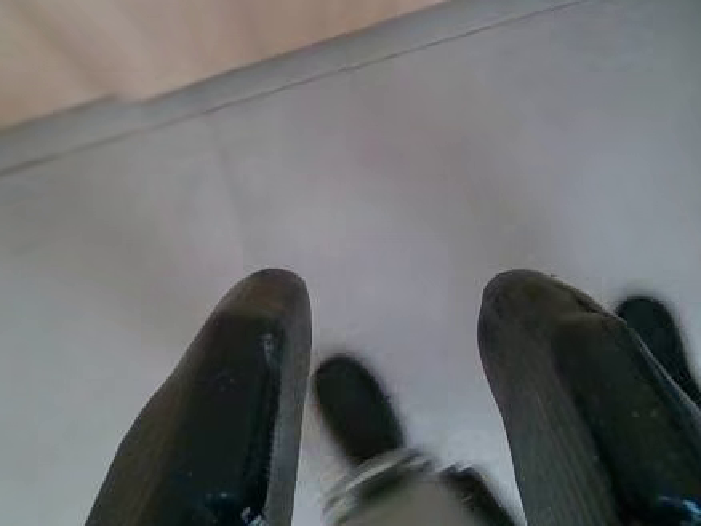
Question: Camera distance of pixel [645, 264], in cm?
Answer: roughly 65.6 cm

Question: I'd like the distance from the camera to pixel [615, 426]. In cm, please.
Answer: roughly 6.3 cm

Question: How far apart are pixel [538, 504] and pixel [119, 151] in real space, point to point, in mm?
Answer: roughly 641 mm

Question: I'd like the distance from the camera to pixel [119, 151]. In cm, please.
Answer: roughly 65.0 cm

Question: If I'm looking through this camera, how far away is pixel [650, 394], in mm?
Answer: roughly 64 mm

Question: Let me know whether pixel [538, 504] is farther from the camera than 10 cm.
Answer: no

